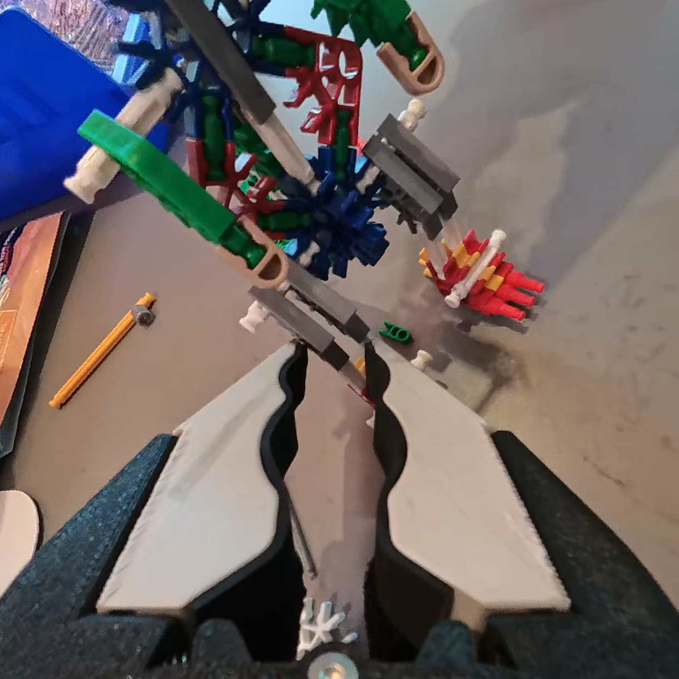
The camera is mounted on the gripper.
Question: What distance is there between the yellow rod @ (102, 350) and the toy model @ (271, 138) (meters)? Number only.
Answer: 0.197

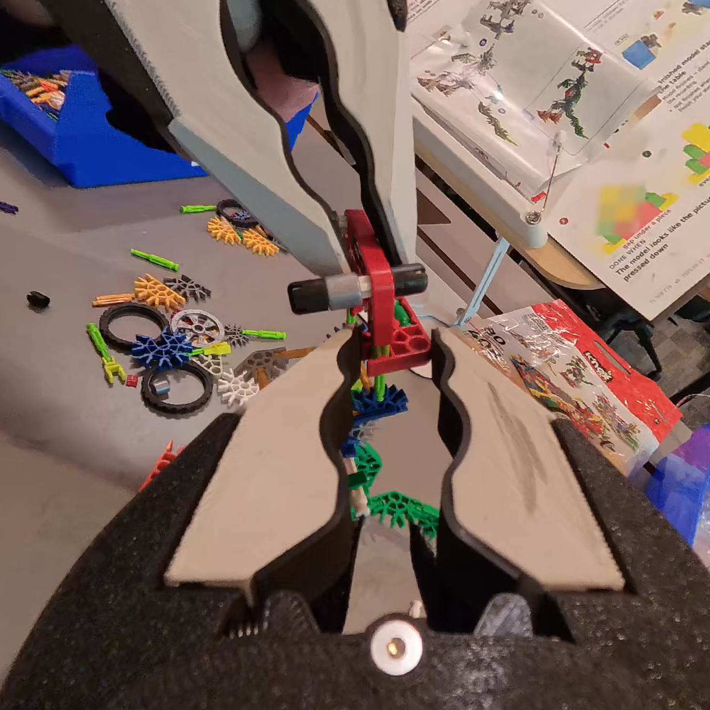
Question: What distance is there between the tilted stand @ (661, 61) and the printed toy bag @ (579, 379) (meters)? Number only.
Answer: 0.331

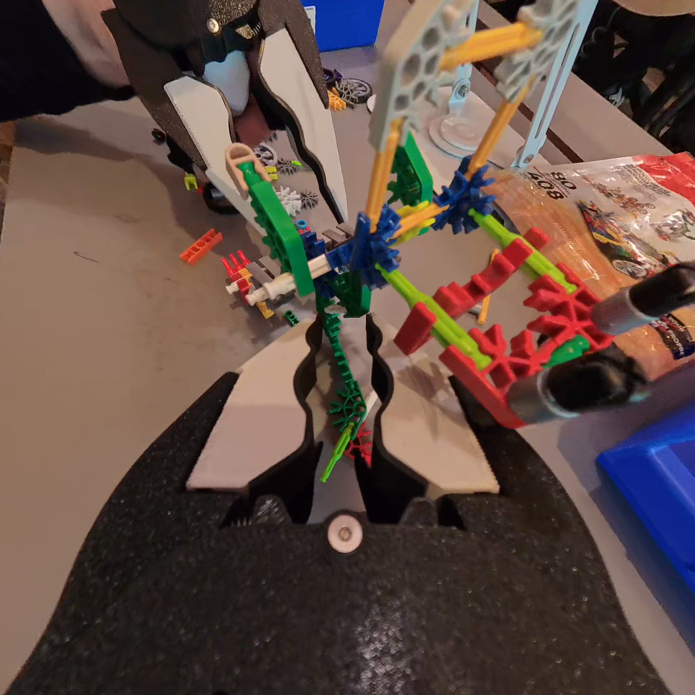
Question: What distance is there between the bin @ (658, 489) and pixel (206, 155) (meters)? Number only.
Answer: 0.302

